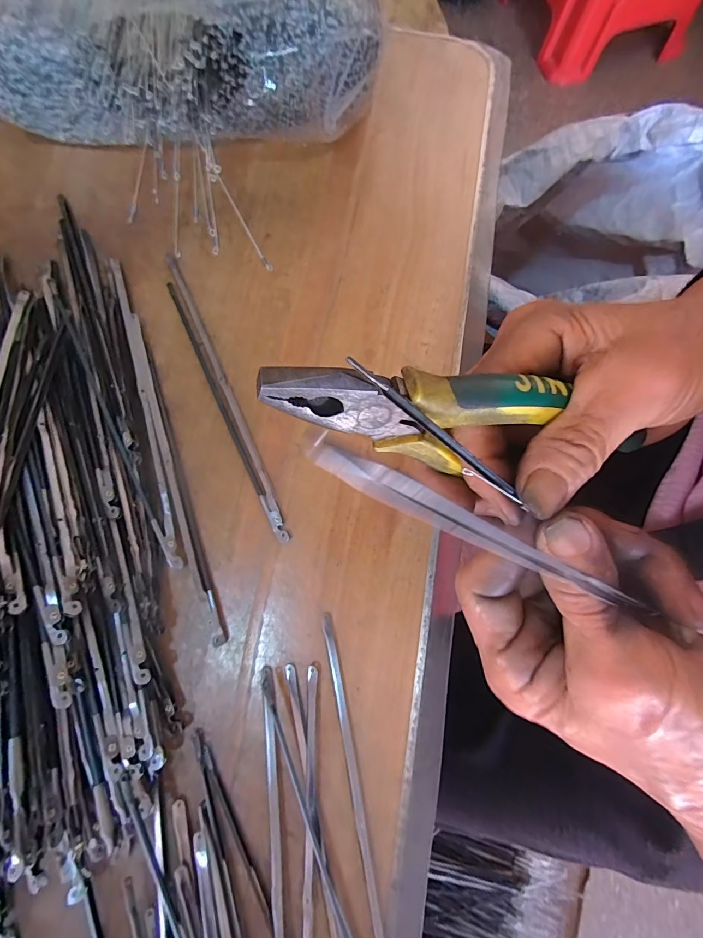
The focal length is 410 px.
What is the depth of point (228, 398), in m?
0.232
